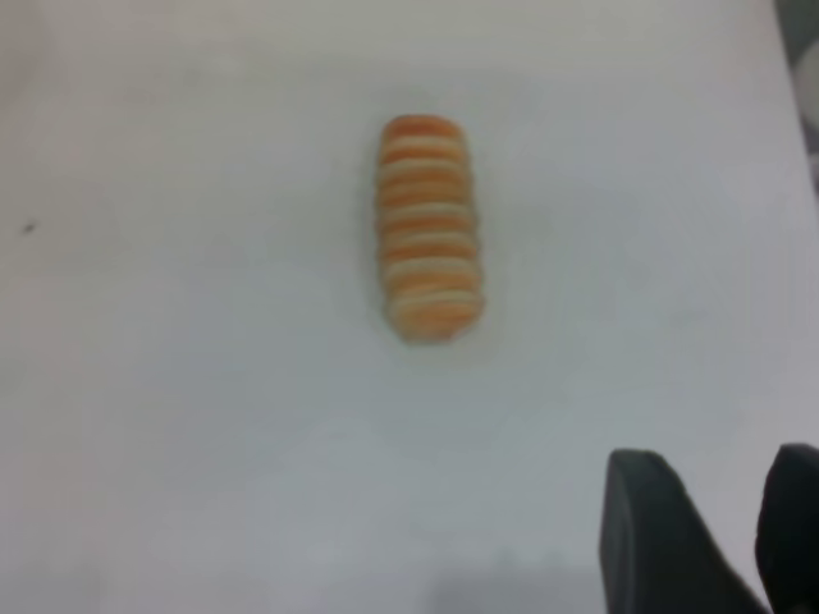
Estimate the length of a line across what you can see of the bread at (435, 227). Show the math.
Physical size ≈ 6.2 cm
Endpoints: (376, 232), (478, 224)
Size in pixels = √((478 - 376)² + (232 - 224)²) = 102 px
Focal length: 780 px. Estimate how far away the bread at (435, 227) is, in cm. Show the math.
Distance from the camera = focal length × physical size / size in pixels = 780 × 6.2 / 102 = 47.4 cm
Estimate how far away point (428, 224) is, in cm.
45.5
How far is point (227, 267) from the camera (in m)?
0.48
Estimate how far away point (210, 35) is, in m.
0.54
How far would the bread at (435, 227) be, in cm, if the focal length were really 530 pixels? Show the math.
Distance from the camera = focal length × physical size / size in pixels = 530 × 6.2 / 102 = 32.2 cm
